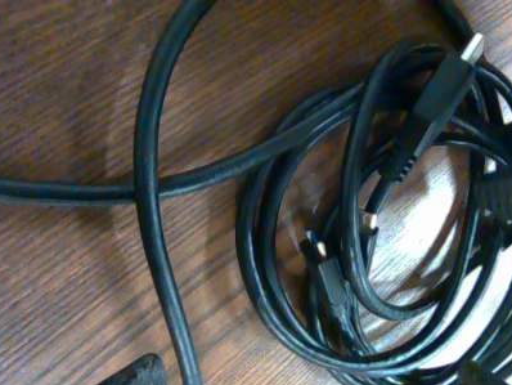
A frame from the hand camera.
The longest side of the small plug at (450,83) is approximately 5.7 centimetres.
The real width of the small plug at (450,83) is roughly 1.2 centimetres.
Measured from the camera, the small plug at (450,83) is 13.2 centimetres away.
